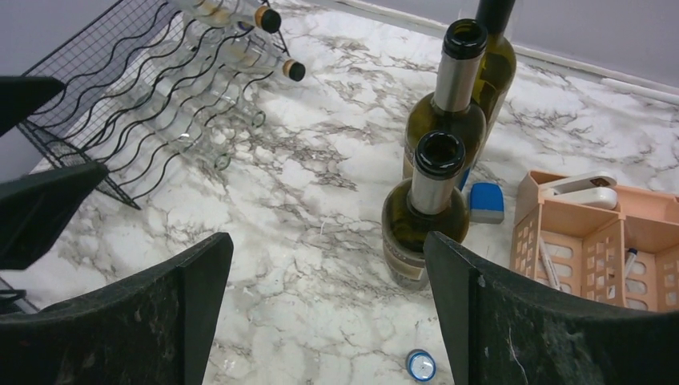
How much jaw opening does the black cap near 439,151 require?

28 mm

Distance of the wine rack near 83,128 from the lens?

632 mm

Distance, the black cap near 439,151 to the blue block near 487,200?

297 mm

How far from the camera would you say the wine bottle near 423,208 is?

250 mm

